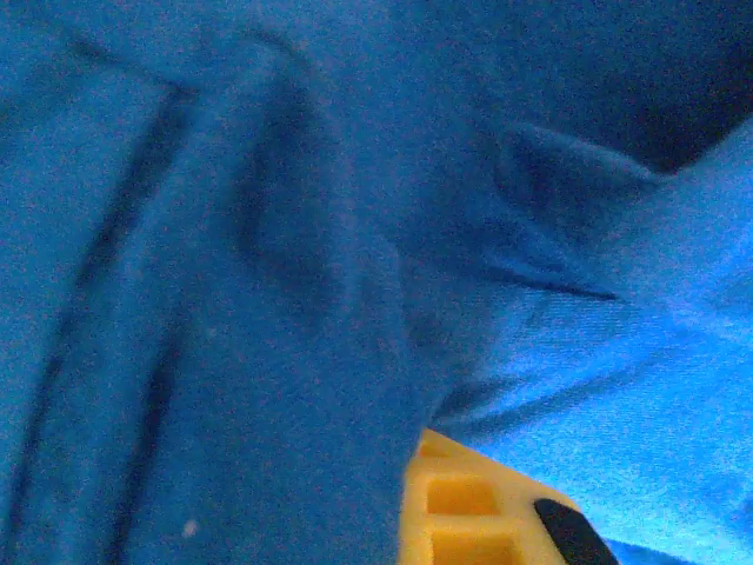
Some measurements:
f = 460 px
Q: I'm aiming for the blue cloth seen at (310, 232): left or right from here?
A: left
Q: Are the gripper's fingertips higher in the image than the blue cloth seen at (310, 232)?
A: no
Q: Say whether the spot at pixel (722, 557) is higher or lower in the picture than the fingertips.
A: lower
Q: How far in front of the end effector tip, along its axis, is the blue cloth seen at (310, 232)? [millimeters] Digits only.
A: 8
